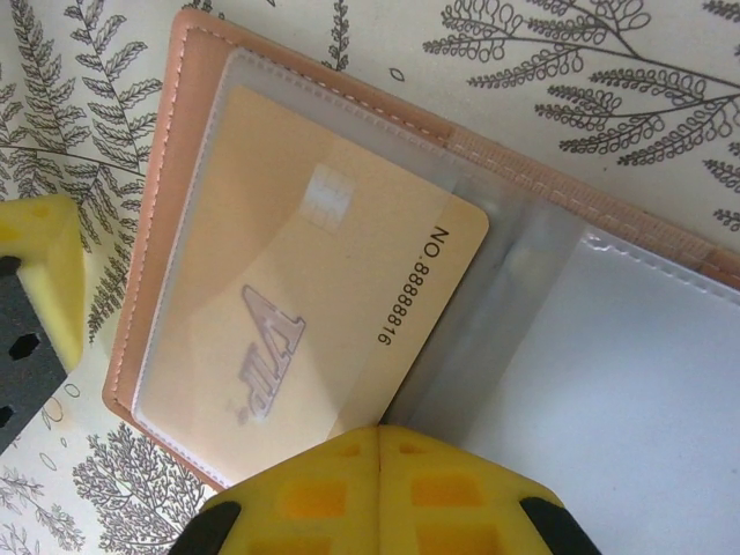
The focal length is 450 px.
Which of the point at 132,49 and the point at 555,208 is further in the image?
the point at 132,49

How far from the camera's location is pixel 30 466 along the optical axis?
0.508 ft

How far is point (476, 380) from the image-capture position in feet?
0.274

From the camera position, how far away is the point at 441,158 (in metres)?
0.077

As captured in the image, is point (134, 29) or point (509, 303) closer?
point (509, 303)

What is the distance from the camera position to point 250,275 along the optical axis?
0.095 m

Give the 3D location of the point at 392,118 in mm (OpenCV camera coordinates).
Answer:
(3, -28, 80)

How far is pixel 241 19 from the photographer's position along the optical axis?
9.0 centimetres

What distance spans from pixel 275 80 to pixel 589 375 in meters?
0.078

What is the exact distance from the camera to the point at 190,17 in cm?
9.4

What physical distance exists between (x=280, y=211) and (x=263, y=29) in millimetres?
37

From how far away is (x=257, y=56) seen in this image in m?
0.088

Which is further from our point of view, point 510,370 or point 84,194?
point 84,194

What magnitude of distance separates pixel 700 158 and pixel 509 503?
0.059 m

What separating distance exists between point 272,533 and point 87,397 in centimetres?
10.6

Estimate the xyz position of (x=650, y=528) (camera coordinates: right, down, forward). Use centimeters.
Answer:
(4.9, 4.4, 7.9)

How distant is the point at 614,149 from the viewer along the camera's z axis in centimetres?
7.2
